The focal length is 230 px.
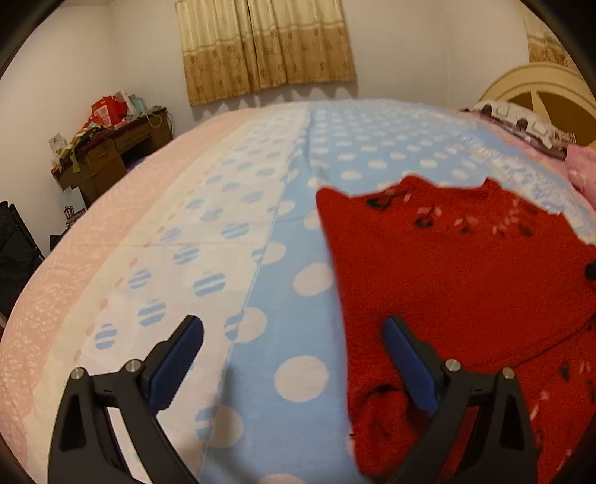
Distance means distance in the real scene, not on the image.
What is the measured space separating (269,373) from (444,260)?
15.2 centimetres

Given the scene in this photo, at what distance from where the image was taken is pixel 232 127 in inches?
26.52

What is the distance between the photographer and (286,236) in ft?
0.695

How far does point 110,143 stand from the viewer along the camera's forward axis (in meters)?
1.120

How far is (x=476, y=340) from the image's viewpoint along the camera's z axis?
96 millimetres

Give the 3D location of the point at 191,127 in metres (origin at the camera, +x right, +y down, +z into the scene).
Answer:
(-1.013, -1.282, 1.889)

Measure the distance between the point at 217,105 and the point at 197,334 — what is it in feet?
7.484

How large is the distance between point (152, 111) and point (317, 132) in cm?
201.8

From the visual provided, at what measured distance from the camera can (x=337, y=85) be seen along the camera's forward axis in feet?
5.109

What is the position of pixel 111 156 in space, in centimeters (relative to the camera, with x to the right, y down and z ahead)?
(-131.0, -70.9, 116.3)

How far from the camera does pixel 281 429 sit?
96 mm

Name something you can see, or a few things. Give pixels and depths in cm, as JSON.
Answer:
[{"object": "cluttered wooden desk", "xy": [108, 152], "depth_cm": 112.5}]

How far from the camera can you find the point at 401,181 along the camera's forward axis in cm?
23.9

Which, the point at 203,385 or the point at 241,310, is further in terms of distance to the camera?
the point at 241,310

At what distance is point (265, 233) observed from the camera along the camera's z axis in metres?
0.221

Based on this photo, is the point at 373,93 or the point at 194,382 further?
the point at 373,93

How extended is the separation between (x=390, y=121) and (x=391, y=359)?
648 millimetres

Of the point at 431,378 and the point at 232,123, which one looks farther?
the point at 232,123
